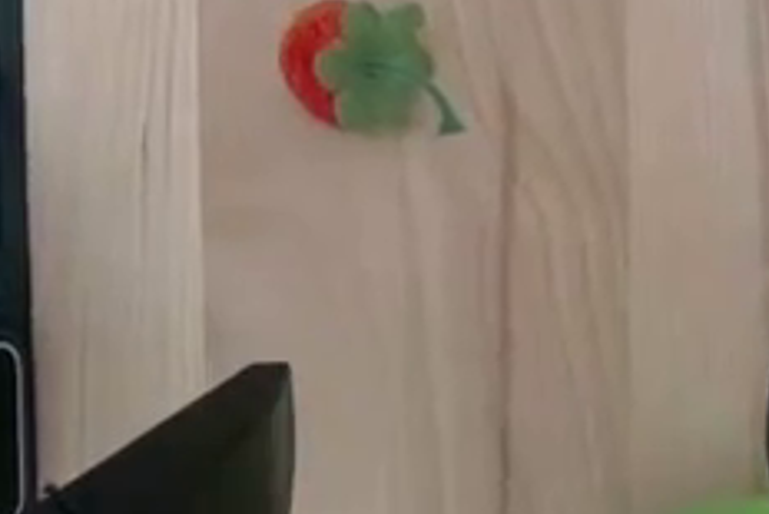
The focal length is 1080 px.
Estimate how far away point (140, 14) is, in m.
0.240
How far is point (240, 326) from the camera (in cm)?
23.8
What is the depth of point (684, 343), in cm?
21.5
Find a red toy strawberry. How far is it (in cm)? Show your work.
Position in the image: (359, 64)
Edge pixels: (282, 63), (431, 69)
Size in the image = √((431 - 282)² + (69 - 63)²) = 149 px
Real size ≈ 3.0 cm
Distance = focal length × real size / size in the image = 1080 × 3.0 / 149 = 21.7 cm
